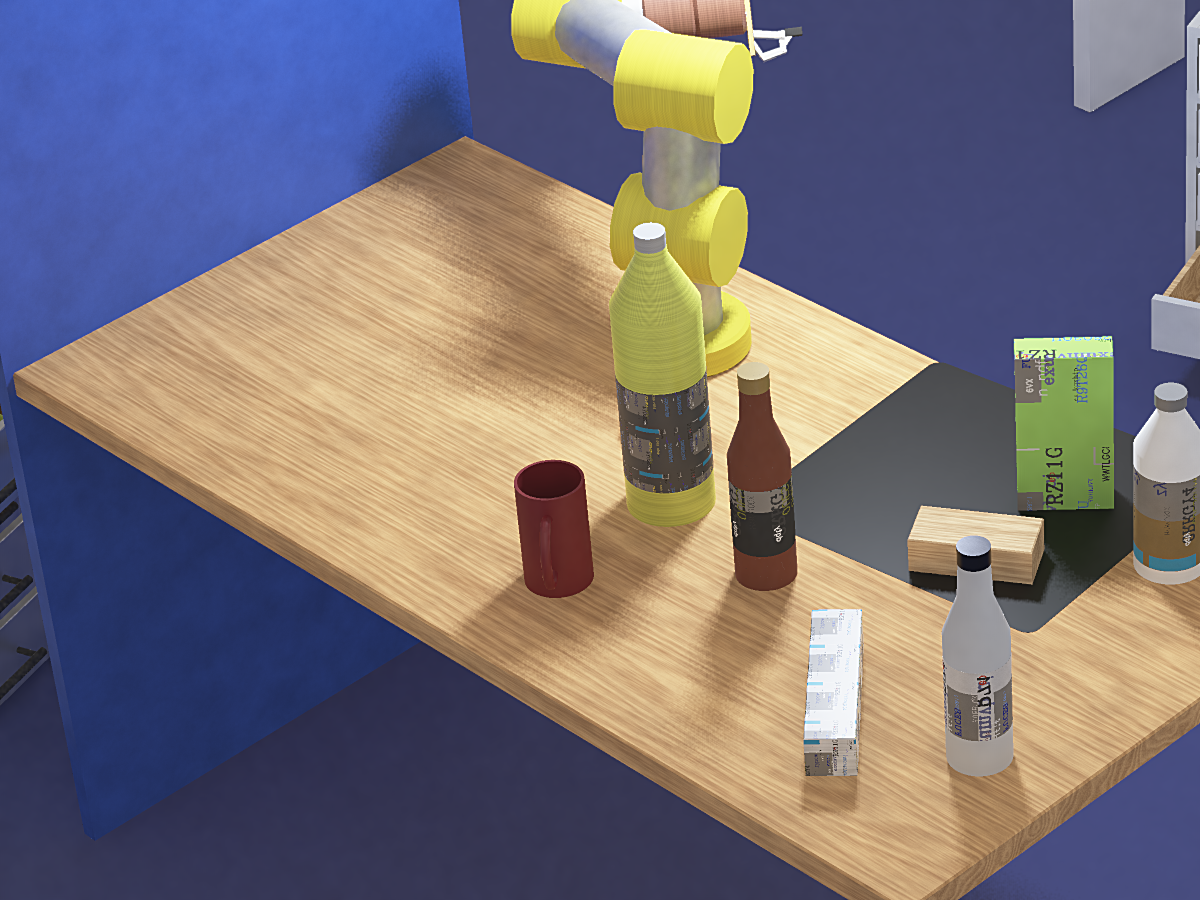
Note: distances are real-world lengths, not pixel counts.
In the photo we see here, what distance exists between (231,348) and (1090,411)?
960mm

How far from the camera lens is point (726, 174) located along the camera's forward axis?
5651 mm

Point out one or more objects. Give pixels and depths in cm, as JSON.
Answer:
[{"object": "bottle", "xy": [661, 387], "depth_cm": 375.2}]

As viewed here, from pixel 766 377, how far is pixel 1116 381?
1.59 metres

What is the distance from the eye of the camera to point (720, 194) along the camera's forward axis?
3.98 m

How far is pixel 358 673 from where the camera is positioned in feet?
15.51

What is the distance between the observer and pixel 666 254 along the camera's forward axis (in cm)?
371.3

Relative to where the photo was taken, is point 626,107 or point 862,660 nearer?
point 862,660

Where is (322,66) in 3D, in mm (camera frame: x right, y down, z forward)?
(-304, -420, 4314)

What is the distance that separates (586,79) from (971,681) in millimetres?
2616

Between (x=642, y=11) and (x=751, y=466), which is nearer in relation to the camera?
(x=751, y=466)

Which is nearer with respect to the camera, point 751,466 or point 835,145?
point 751,466

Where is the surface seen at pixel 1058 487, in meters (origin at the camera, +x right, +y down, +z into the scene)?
(0.442, 0.036, 3.801)

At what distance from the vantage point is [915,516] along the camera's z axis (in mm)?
3826

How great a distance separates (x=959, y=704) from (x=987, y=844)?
0.416 feet

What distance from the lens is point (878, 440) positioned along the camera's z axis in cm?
393.9

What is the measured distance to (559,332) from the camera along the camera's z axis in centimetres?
415.1

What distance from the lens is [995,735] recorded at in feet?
11.39
